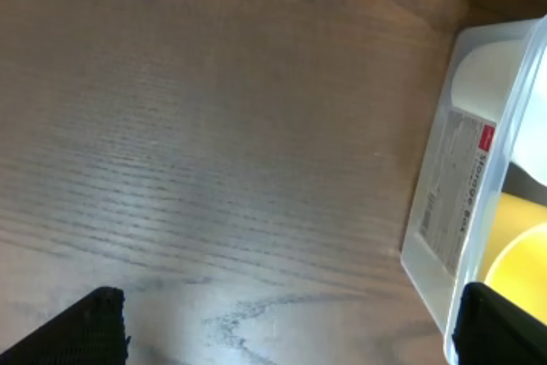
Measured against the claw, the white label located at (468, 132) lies right.
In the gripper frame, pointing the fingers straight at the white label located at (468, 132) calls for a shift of 3.9 inches to the right and 1.6 inches down.
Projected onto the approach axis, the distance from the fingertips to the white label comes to 6.4 inches.
